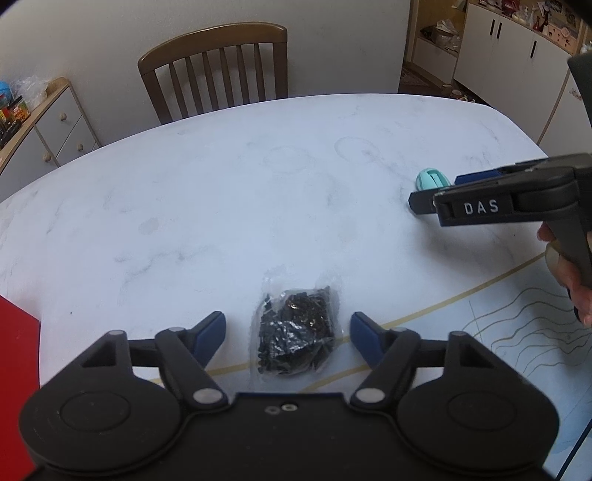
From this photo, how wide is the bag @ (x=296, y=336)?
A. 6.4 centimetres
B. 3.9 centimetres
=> B
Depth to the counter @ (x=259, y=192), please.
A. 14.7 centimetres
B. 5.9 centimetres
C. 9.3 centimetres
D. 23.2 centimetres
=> D
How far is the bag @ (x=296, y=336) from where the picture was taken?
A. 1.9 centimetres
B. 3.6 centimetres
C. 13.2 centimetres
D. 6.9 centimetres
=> C
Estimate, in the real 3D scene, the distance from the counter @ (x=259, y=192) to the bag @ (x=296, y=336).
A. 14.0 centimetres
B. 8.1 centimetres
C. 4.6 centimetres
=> A
